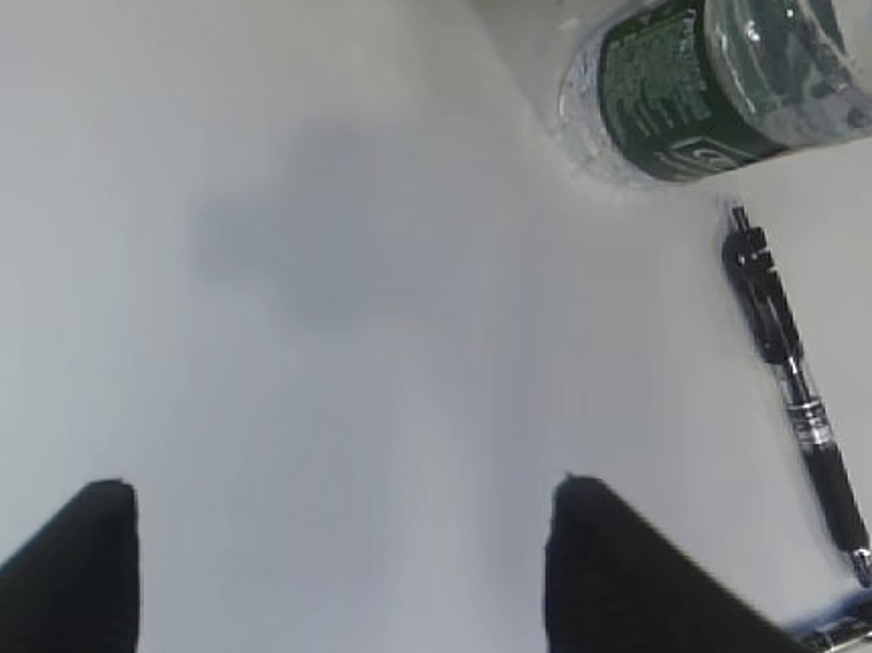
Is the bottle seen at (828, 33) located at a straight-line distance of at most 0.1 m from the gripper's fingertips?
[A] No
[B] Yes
[A]
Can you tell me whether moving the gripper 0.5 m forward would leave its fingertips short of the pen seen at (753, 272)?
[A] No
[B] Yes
[A]
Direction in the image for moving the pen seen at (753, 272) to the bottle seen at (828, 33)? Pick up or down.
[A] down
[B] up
[B]
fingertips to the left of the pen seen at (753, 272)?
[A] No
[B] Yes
[B]
